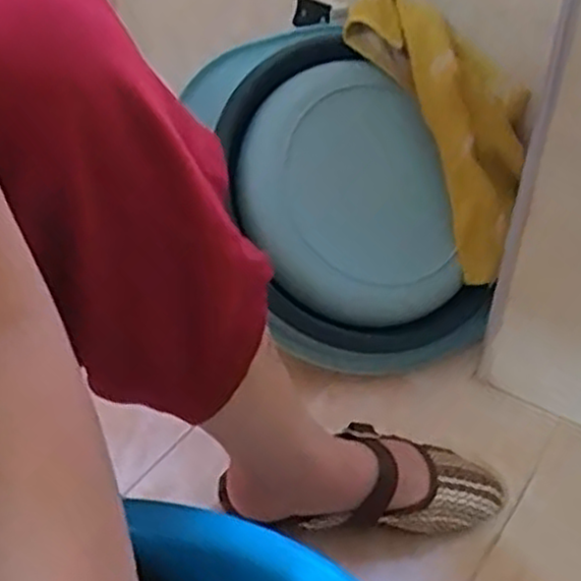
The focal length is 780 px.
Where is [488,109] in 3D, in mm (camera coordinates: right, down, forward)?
(209, -190, 816)

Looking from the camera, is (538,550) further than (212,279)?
Yes

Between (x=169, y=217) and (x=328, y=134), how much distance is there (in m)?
0.43

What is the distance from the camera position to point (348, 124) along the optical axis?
0.81 meters

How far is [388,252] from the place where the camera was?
79.6cm

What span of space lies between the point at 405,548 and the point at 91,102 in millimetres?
470

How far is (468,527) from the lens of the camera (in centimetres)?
67.3

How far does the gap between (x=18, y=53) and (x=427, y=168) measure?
532 millimetres

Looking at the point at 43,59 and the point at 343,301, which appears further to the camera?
the point at 343,301

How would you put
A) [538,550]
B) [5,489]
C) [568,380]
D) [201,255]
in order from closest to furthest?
1. [5,489]
2. [201,255]
3. [538,550]
4. [568,380]

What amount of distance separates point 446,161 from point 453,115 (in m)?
0.05

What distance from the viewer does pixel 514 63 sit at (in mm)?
903

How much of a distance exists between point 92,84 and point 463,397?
54.8cm

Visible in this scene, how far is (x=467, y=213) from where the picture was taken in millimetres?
828

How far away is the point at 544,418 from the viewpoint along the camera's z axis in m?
0.79

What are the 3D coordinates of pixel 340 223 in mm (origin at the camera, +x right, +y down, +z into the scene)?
(51, -68, 789)

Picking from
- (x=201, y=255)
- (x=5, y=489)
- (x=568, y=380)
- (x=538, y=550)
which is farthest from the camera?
(x=568, y=380)

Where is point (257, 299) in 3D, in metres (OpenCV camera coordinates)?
(-0.019, 0.006, 0.465)

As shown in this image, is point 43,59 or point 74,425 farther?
point 43,59

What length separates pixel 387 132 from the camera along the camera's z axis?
81.3cm

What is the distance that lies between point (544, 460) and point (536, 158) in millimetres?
292

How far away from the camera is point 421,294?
31.98 inches

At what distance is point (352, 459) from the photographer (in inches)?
25.05
